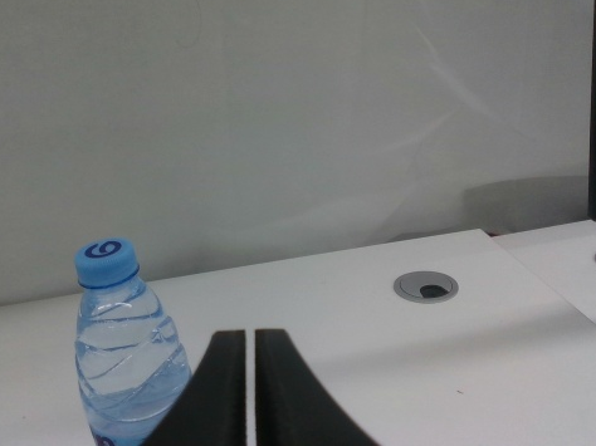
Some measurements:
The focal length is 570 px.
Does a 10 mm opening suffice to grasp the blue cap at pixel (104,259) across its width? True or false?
false
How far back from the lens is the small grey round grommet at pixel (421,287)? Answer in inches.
20.9
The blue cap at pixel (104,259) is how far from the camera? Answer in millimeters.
275
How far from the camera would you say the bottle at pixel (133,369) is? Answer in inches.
11.4
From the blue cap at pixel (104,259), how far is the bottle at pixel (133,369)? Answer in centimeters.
6.0
